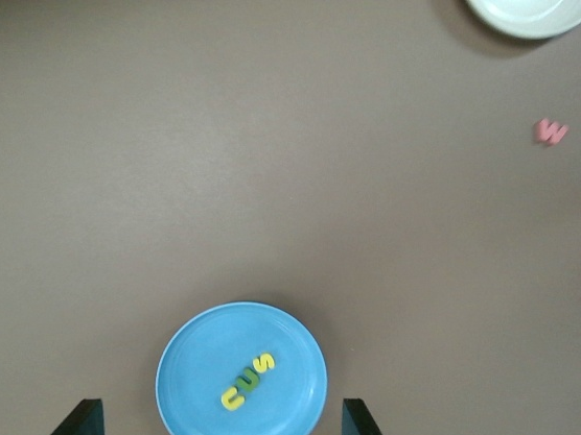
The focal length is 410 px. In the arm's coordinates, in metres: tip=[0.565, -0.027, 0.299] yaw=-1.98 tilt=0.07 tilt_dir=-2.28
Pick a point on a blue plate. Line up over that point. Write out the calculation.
Blue plate: at (238, 411)
Spot straight below the gripper: (222, 279)
Gap right in the picture ≈ 0.015 m
Gap up in the picture ≈ -0.160 m
Picture right, in the arm's axes = (cos(yaw), sin(yaw)) = (cos(-1.98), sin(-1.98)) = (-0.398, -0.917)
Picture up, in the arm's axes = (-sin(yaw), cos(yaw)) = (0.917, -0.398)
Move = gap right · picture right + gap up · picture up = 0.015 · (-0.398, -0.917) + (-0.160) · (0.917, -0.398) = (-0.153, 0.050) m
New position = tip + move = (0.565, -0.027) + (-0.153, 0.050) = (0.412, 0.023) m
Length of the move = √((-0.153)² + 0.050²) = 0.161 m
Lined up before the move (within 0.02 m)? 0.161 ≥ 0.02, so no
